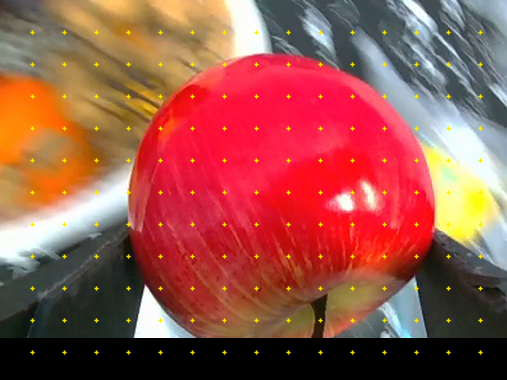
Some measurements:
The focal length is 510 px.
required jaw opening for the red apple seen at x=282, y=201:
73 mm
